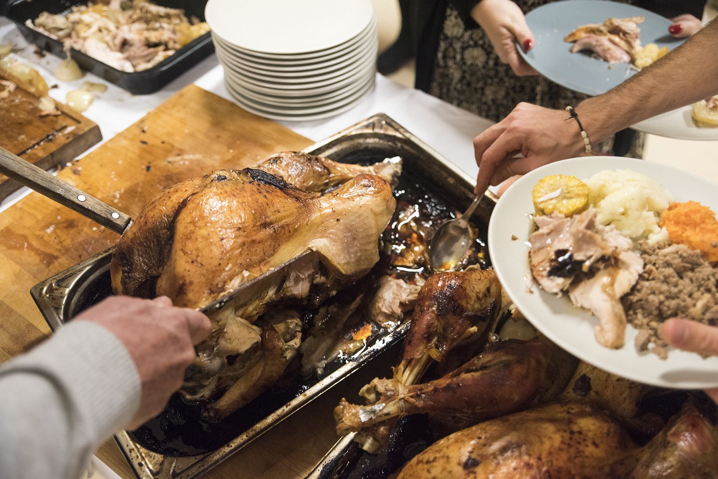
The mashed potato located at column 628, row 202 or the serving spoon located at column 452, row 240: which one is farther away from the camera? serving spoon
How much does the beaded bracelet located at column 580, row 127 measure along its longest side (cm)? 6.2
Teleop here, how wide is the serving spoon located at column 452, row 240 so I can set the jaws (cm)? 5.2
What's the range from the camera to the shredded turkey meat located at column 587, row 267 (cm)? 55.5
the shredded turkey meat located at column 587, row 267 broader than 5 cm Yes.
